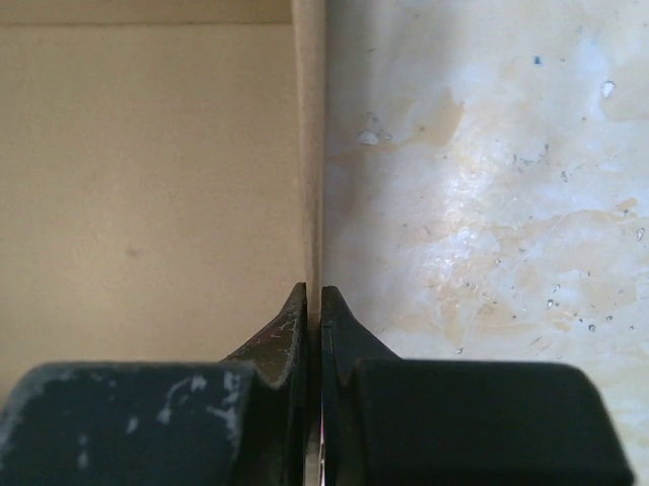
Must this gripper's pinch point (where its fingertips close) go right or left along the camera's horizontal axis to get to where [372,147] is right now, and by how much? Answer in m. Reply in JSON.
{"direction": "right", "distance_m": 0.022}

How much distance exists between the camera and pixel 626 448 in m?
0.180

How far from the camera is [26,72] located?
6.01 inches

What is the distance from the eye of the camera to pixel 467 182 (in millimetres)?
152

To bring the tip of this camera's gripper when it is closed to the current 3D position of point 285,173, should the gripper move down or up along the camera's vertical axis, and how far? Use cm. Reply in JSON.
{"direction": "up", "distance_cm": 4.8}

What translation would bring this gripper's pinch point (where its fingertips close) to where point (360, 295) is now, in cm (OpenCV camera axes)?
(1.9, 0.1, 2.2)

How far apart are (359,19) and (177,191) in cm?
9.5

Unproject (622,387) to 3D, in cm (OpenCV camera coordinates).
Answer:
(12.9, 6.1, 17.1)

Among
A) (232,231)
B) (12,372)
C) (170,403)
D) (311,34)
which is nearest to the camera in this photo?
(170,403)

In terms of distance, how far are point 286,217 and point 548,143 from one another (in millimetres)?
102

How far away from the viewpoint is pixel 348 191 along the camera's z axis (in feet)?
0.519

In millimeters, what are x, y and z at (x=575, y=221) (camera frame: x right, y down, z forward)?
(97, -10, 152)

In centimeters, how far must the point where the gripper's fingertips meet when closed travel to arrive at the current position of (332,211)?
3.7

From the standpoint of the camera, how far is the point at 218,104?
14.9 centimetres

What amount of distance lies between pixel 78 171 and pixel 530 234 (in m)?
0.185

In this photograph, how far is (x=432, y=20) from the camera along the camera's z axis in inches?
5.37

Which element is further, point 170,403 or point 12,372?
point 12,372

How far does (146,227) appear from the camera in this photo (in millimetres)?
167

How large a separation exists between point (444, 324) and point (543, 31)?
0.116 m

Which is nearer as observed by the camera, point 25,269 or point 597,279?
point 597,279

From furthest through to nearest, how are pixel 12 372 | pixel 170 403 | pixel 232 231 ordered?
pixel 12 372 → pixel 232 231 → pixel 170 403

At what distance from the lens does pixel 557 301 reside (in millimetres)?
162

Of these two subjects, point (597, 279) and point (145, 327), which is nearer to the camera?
point (597, 279)

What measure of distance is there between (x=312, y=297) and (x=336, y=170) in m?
0.053

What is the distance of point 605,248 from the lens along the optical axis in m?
0.153

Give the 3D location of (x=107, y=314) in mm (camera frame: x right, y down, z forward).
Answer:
(-99, 31, 181)

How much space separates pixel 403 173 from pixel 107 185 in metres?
0.120
